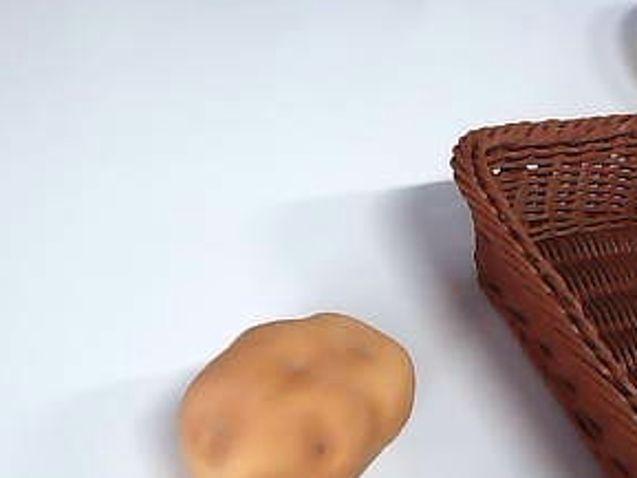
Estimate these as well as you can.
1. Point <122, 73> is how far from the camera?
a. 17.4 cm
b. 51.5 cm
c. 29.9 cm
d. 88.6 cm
b
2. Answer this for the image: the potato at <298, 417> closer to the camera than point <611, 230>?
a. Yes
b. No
a
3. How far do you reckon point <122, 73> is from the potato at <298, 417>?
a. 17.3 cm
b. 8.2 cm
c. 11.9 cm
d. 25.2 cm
d
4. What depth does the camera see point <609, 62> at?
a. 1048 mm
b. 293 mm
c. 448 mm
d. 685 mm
d
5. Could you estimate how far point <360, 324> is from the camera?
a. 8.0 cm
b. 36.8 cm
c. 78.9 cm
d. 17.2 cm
b
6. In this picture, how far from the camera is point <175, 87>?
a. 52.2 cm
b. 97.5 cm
a
